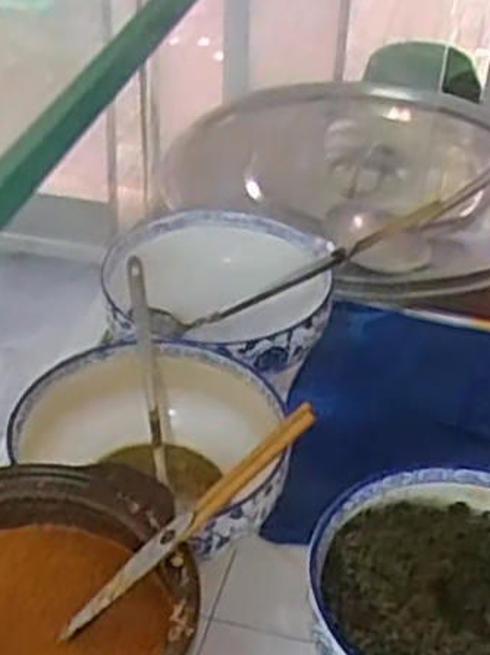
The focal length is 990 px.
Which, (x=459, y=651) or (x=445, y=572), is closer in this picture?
(x=459, y=651)

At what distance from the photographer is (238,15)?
1.916 m

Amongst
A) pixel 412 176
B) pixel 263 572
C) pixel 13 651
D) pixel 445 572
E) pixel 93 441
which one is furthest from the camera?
pixel 412 176

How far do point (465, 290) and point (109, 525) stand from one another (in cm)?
57.0

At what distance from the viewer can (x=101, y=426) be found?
0.908m

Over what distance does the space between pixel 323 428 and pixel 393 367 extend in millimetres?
123

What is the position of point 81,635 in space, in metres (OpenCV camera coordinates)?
(-0.108, 0.203, 0.636)

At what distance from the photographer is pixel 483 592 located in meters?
0.741

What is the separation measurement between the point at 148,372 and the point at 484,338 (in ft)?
1.218

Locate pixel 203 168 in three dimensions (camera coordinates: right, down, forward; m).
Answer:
(-0.057, -0.213, 1.364)

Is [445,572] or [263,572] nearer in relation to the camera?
[445,572]

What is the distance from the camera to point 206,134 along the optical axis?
1324 mm

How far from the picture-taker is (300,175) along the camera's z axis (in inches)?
51.12

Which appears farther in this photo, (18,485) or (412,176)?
(412,176)

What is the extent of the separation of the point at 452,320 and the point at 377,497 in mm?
349

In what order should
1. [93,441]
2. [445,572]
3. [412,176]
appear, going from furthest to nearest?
1. [412,176]
2. [93,441]
3. [445,572]

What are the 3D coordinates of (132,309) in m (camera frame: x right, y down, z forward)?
(-0.102, -0.016, 0.901)

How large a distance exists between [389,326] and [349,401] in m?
0.118

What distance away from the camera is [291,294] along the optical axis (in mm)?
999

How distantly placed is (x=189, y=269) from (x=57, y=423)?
0.792 feet

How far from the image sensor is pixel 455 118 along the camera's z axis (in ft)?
4.751

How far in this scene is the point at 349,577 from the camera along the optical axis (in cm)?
69.5

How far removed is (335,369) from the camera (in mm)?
1026
